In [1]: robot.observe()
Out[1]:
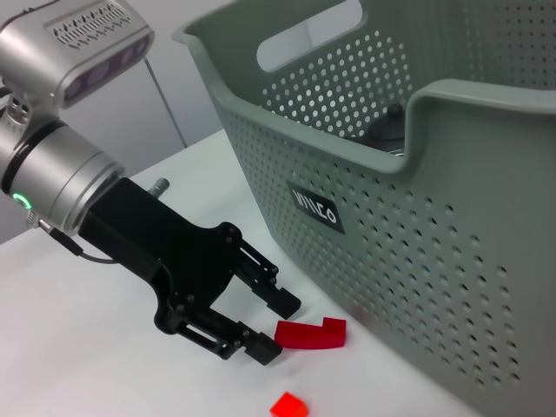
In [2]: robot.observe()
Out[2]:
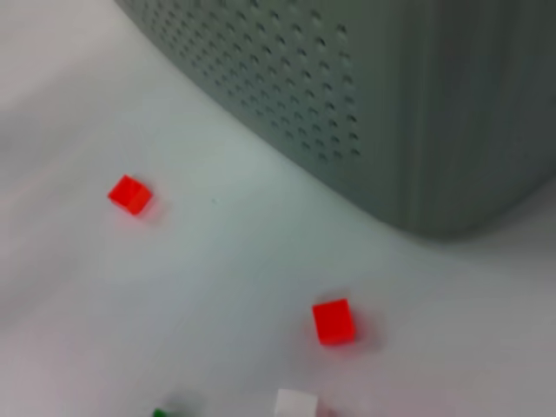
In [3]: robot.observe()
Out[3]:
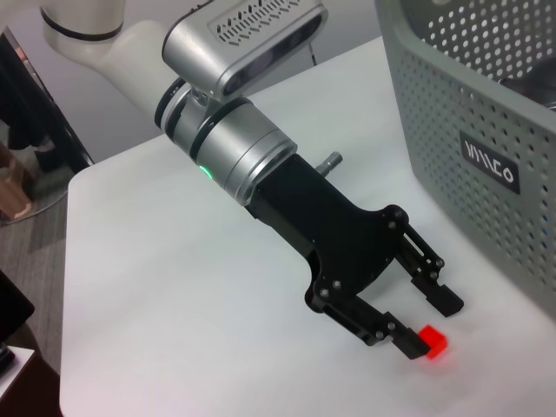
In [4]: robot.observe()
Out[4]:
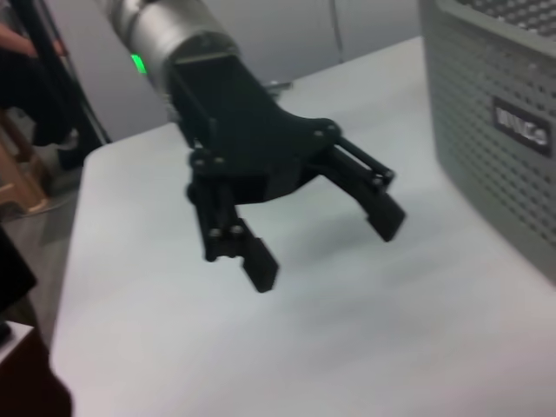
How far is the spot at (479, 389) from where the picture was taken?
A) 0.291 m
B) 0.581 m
A
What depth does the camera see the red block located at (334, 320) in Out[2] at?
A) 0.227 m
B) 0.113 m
A
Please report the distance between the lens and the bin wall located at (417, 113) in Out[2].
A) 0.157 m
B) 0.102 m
A
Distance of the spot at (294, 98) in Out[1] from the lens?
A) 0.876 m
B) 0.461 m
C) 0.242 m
B
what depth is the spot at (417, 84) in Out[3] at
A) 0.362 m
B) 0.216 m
A
